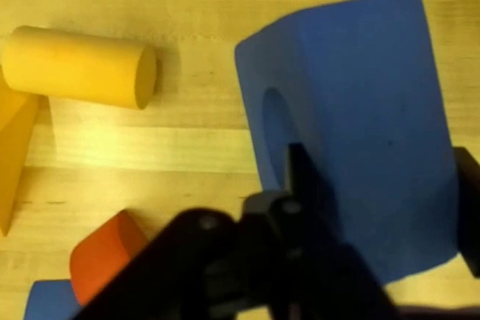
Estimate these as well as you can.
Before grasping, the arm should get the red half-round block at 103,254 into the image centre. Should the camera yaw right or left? left
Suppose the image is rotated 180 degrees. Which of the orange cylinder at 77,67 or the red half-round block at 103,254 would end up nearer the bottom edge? the orange cylinder
